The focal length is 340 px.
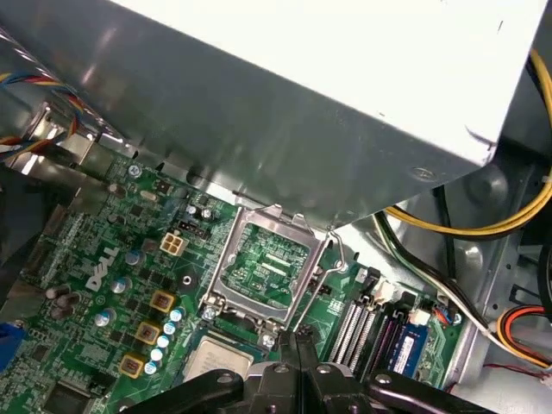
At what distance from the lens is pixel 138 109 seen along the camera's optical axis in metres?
0.127

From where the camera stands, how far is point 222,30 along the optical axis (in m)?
0.062

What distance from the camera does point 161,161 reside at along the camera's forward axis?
0.209 m

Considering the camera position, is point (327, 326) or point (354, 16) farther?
point (327, 326)

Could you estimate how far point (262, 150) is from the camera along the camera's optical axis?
10.9cm

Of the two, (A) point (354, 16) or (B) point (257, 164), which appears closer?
(A) point (354, 16)

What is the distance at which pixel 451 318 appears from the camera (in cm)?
18.9

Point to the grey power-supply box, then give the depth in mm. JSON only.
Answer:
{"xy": [285, 96], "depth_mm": 68}

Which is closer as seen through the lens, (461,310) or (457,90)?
(457,90)

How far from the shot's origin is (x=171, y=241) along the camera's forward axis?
7.44 inches

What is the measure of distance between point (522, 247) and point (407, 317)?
0.092 metres

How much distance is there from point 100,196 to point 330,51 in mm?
168

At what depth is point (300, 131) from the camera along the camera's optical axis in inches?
3.22

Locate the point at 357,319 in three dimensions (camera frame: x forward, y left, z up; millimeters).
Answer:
(190, -45, -61)

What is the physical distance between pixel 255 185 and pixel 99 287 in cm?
10.8

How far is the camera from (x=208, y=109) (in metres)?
0.095

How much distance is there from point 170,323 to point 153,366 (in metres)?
0.023

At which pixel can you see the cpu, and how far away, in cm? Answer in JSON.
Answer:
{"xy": [214, 360], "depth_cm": 18.0}

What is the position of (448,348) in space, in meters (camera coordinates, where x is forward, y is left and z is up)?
(0.194, -0.098, -0.079)
